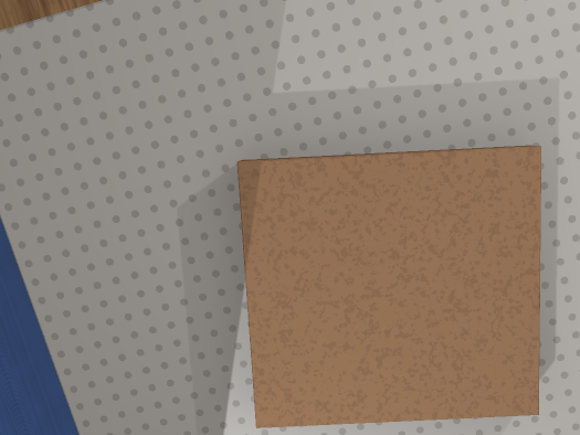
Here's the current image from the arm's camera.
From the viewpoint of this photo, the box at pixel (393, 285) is 377mm away.
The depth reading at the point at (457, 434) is 418mm.
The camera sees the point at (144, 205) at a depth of 404mm.
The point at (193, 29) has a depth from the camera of 385mm.
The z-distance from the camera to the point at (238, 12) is 382mm.
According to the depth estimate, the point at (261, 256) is 379mm from the camera.
